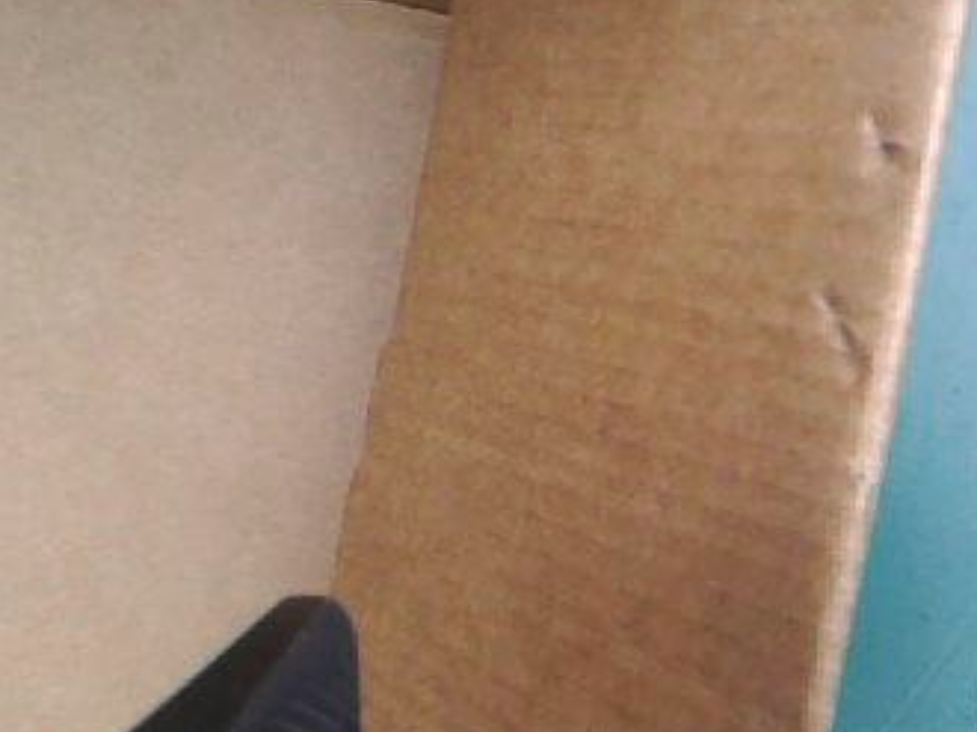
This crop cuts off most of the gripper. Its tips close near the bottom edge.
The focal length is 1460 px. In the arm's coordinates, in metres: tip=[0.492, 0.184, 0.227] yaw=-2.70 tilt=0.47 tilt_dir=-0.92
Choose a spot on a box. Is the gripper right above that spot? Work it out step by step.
Box: at (253, 122)
Going straight down, the gripper lands at: (702, 648)
Error right in the picture: about -0.089 m
Error up in the picture: about 0.081 m
Picture right, in the arm's axes = (cos(yaw), sin(yaw)) = (cos(-2.70), sin(-2.70)) = (-0.904, -0.427)
Picture up, in the arm's axes = (-sin(yaw), cos(yaw)) = (0.427, -0.904)
Move = error right * picture right + error up * picture up = -0.089 * (-0.904, -0.427) + 0.081 * (0.427, -0.904) = (0.115, -0.035) m
New position = tip + move = (0.492, 0.184) + (0.115, -0.035) = (0.607, 0.149) m
Length of the move = sqrt(0.115^2 + (-0.035)^2) = 0.120 m
Lined up (within 0.02 m)? 0.120 >= 0.02, so no
